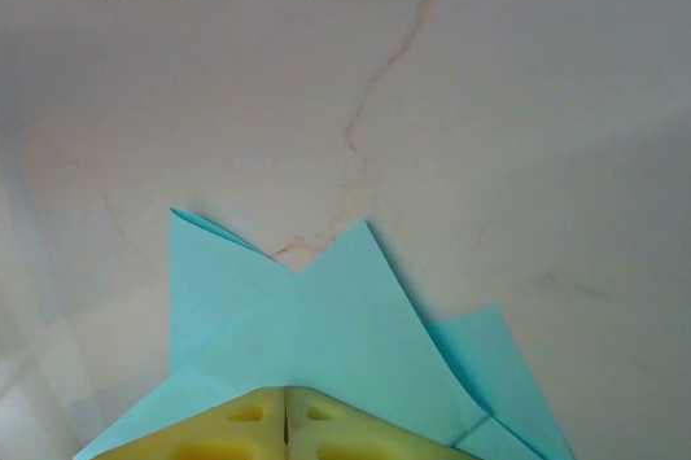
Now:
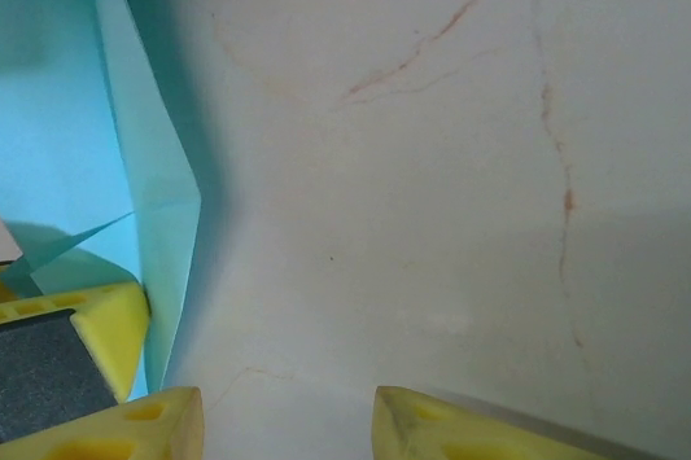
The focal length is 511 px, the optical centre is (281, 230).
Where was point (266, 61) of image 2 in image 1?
[146, 251]
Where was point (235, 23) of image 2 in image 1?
[122, 212]
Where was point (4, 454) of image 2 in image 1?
on the gripper
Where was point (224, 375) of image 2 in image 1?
out of view
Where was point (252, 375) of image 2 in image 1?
out of view
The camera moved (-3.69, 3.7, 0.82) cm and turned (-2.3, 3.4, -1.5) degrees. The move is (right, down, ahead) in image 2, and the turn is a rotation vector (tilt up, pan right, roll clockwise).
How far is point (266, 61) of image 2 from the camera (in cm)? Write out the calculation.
In image 1: (146, 251)
Lens distortion: small
With the camera's turn undone = (146, 251) rotated by (2.3, -3.4, 1.5) degrees = (113, 227)
Parallax in y = 227 - 61 = 166 px
Pixels from centre = 227 - 230 = -3 px
Depth = (focal length · move down - pixels from centre · move ahead) / parallax = (511 · 3.7 - (-3) · 0.82) / 166 = (1890.7 - (-2.46)) / 166 = 1893.16 / 166 = 11.4 cm
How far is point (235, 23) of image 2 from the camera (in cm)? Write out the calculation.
In image 1: (122, 212)
Lens distortion: small
With the camera's turn undone = (122, 212) rotated by (2.3, -3.4, 1.5) degrees = (88, 186)
Parallax in y = 186 - 23 = 163 px
Pixels from centre = 186 - 230 = -44 px
Depth = (focal length · move down - pixels from centre · move ahead) / parallax = (511 · 3.7 - (-44) · 0.82) / 163 = (1890.7 - (-36.08)) / 163 = 1926.78 / 163 = 11.8 cm
